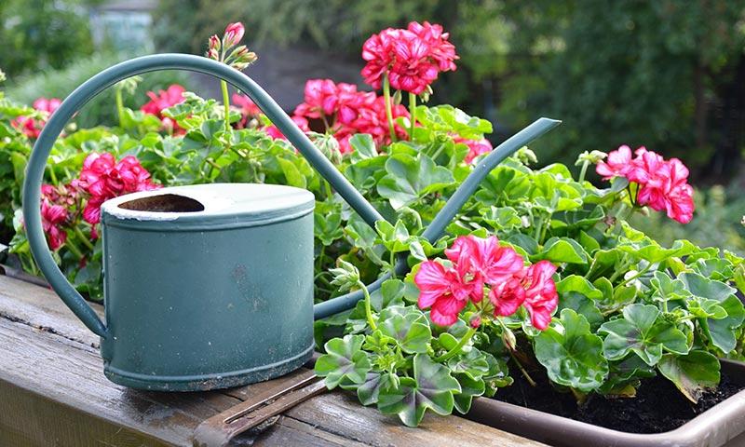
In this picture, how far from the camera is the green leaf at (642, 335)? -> 113.7 cm
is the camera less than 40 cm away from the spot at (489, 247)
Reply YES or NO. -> NO
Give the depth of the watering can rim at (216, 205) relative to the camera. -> 111.8 cm
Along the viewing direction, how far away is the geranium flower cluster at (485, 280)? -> 103.7 cm
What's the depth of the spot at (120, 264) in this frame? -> 110.5 cm
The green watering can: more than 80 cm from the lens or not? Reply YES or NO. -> YES
